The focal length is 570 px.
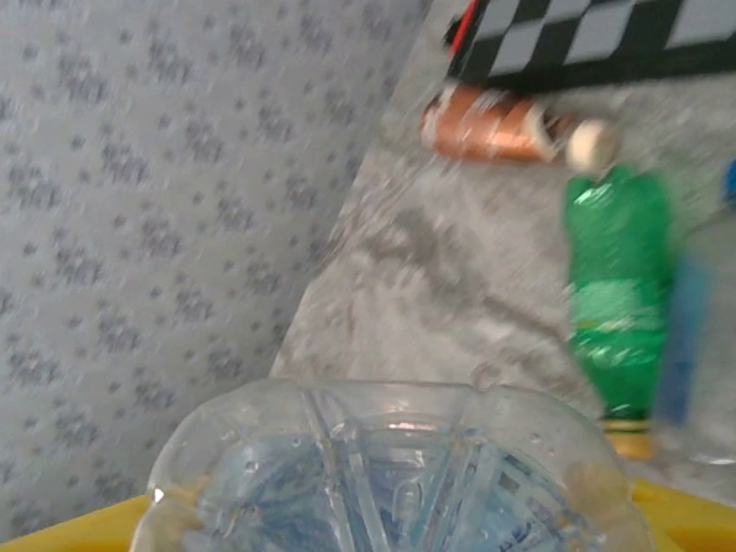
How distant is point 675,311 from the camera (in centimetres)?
28.0

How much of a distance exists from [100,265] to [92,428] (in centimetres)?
18.5

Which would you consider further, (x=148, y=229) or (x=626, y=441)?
(x=148, y=229)

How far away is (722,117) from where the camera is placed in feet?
1.137

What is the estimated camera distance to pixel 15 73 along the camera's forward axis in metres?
0.542

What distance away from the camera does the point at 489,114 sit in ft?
1.441

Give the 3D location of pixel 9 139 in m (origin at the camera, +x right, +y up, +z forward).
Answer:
(-0.336, 0.128, 0.550)

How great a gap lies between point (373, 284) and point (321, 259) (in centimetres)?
12.0

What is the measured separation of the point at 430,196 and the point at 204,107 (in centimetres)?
27.4

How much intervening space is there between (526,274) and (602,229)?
0.379 feet

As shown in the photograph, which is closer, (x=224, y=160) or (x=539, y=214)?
(x=539, y=214)

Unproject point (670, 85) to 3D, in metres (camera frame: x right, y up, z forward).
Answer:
(0.209, 0.131, 0.384)

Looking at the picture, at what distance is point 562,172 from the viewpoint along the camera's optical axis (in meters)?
0.434

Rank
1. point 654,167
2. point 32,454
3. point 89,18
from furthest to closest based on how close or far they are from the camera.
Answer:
point 32,454, point 89,18, point 654,167

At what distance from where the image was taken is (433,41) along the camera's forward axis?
64.9 centimetres

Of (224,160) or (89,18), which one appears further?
(224,160)

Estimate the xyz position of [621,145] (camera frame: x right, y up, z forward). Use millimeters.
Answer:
(181, 93, 400)

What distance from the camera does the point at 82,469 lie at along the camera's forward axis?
649mm

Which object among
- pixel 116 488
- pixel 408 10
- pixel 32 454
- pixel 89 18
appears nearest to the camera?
pixel 89 18

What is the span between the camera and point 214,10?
2.025 ft

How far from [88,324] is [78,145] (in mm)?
186

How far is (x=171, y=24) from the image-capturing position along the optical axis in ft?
1.964

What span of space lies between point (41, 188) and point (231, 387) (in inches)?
12.19
